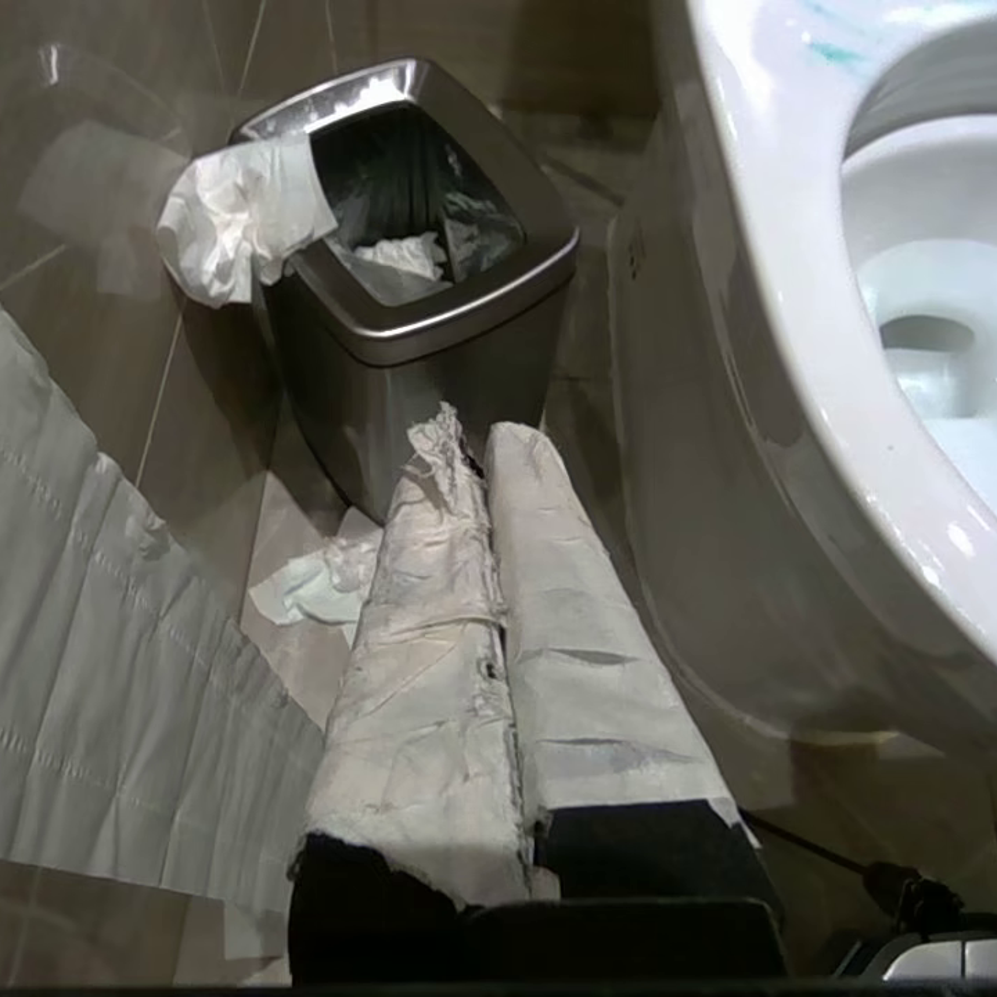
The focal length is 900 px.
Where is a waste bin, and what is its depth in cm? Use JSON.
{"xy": [388, 351], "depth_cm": 54.8}
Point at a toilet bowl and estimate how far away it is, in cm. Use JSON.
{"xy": [942, 251], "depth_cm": 56.8}
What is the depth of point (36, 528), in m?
0.20
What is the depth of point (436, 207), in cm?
68.9
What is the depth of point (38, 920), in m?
0.43
